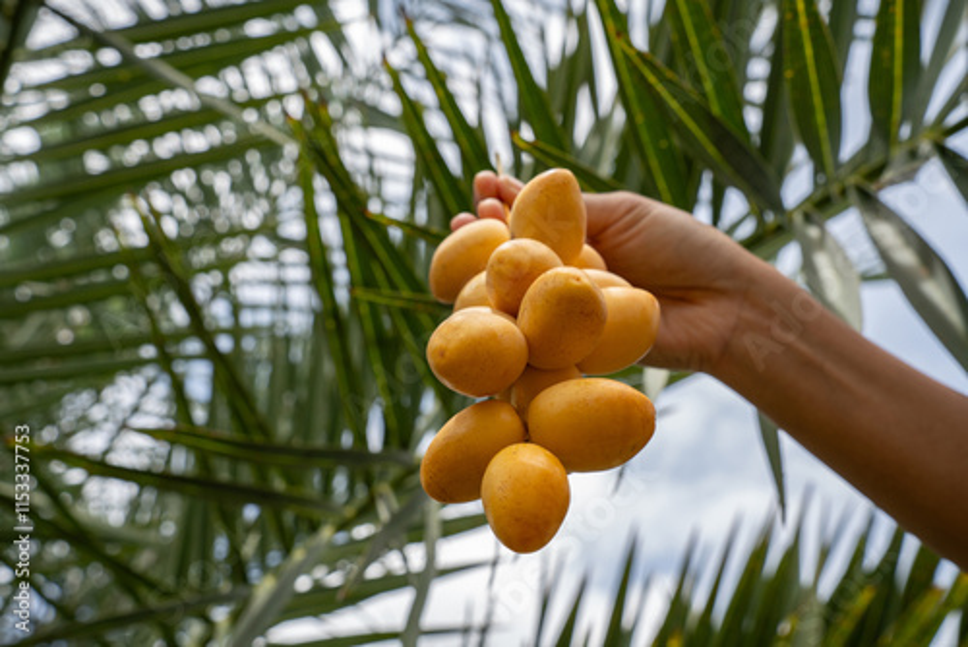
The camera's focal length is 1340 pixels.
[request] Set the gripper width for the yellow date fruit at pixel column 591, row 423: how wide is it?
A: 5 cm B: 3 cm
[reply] B
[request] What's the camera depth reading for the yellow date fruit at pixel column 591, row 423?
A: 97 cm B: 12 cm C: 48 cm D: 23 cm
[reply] C
